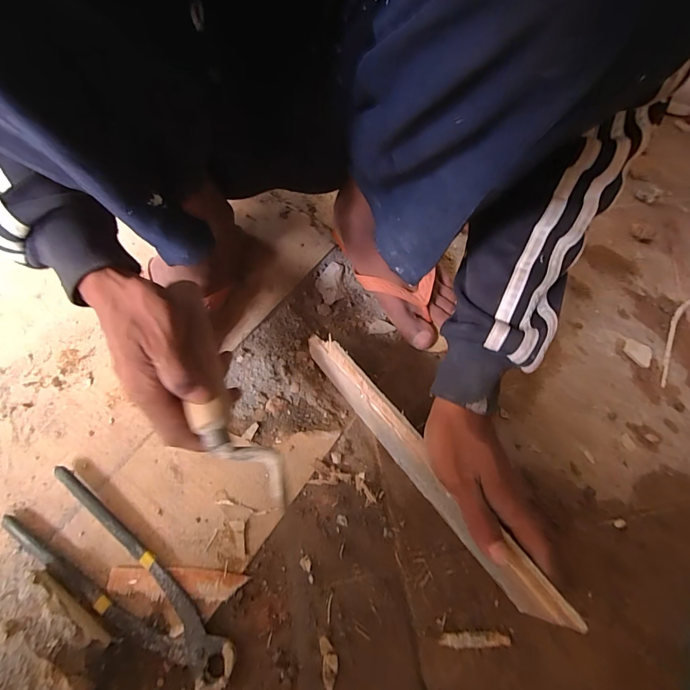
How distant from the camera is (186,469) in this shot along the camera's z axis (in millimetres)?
356

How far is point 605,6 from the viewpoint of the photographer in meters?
0.124

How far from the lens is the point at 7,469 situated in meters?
0.341

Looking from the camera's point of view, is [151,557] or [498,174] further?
[151,557]

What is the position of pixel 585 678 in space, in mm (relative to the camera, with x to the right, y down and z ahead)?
(186, 258, 317)

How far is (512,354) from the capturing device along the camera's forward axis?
0.273 m

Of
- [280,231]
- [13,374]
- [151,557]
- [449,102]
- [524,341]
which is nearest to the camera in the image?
[449,102]

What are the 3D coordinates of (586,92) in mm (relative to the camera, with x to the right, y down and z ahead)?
(89, -94, 145)

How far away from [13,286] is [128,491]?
279mm

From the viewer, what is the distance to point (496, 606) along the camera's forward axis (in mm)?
332

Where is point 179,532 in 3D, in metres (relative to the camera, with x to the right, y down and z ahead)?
(-0.141, 0.159, 0.332)

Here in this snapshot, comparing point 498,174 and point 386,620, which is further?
point 386,620

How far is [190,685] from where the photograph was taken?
11.29 inches

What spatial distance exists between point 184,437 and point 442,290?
1.030ft

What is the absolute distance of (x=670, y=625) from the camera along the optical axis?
333 mm

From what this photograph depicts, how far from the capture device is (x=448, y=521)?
0.351 meters

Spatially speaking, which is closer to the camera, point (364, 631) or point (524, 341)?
point (524, 341)

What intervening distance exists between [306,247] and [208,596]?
1.233 ft

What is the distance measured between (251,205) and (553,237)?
1.256 feet

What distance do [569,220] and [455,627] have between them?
32.2cm

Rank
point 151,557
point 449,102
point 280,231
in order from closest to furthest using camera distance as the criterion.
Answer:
point 449,102 < point 151,557 < point 280,231

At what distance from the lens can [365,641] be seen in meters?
0.313

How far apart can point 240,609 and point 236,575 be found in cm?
2.4
